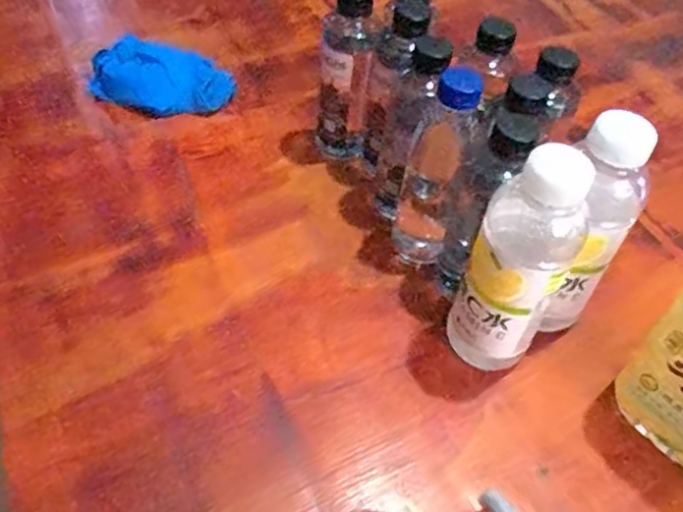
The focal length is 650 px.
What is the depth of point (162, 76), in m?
0.71
